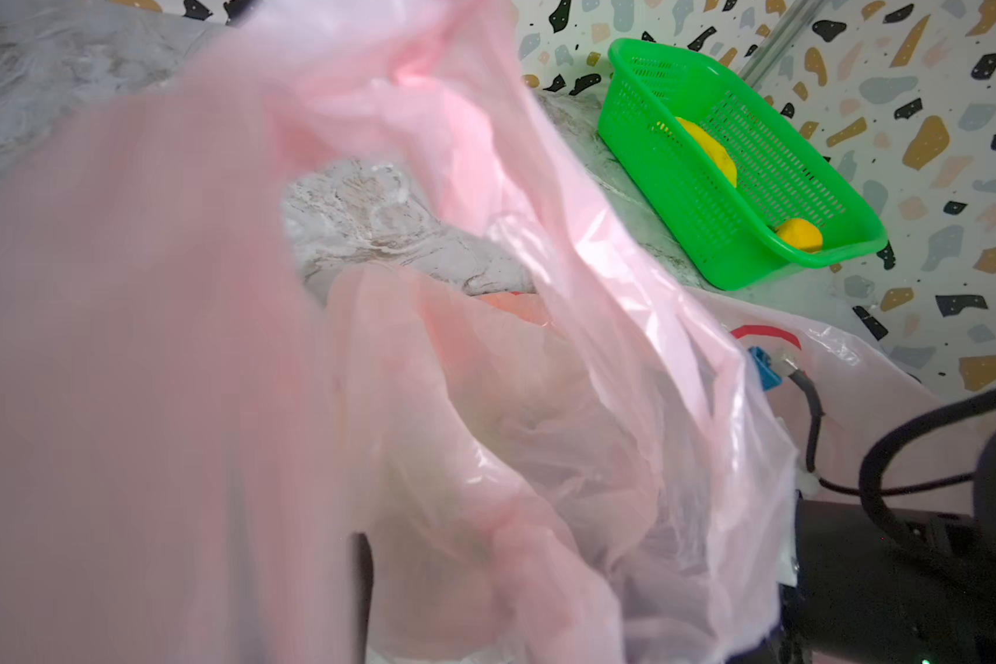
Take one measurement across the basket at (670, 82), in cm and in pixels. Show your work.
Physical size ≈ 32.8 cm
Opposite edges: (609, 57), (813, 267)
Apparent size = √((813 − 609)² + (267 − 57)²) = 293 px
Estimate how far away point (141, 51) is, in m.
0.38
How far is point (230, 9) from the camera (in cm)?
44.4
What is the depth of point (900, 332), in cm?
57.4
